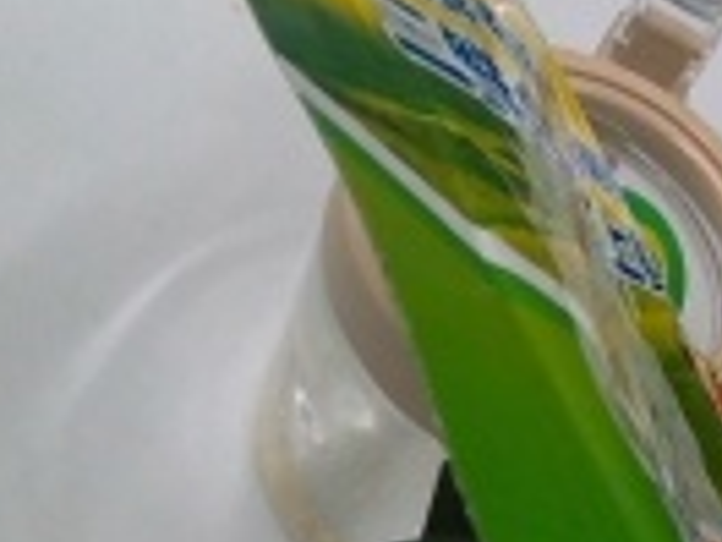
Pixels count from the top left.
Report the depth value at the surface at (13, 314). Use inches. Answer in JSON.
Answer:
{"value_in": 11}
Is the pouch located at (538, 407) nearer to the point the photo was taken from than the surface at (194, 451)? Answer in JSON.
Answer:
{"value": true}
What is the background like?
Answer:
A plain, smooth whitish surface
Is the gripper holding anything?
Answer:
It's not clear, as no gripper fingers can be plainly made out in the photo.
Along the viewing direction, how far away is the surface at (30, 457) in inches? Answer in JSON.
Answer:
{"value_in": 10}
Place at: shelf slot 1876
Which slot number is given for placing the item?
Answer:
The slot number given is 1876.
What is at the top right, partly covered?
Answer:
It looks like a clear container with a beige lid.
